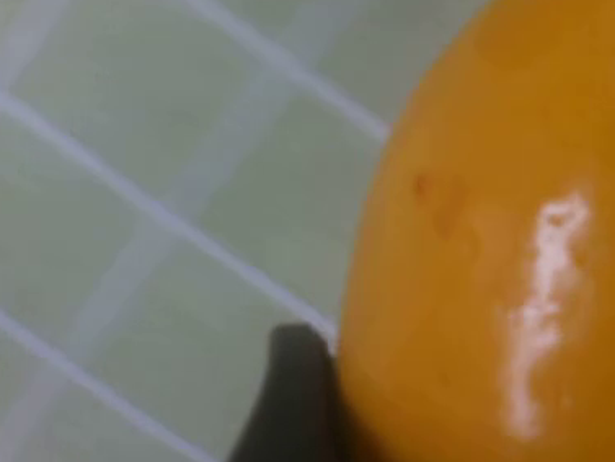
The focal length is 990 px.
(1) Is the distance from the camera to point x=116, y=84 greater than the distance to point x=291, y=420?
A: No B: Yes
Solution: B
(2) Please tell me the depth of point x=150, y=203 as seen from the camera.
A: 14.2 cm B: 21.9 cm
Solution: B
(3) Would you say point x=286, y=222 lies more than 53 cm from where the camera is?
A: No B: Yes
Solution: A
